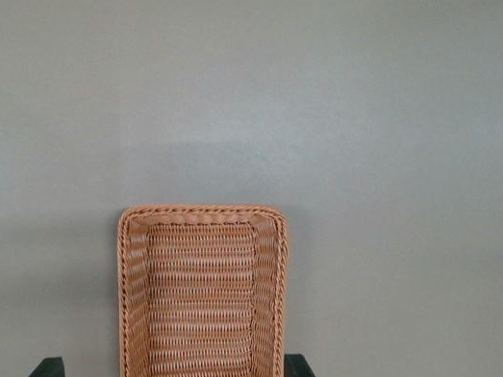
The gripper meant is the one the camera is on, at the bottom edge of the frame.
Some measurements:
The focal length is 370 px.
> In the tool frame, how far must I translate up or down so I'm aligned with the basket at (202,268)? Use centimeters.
5.7 cm down.
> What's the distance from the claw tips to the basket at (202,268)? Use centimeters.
Roughly 42.8 cm.
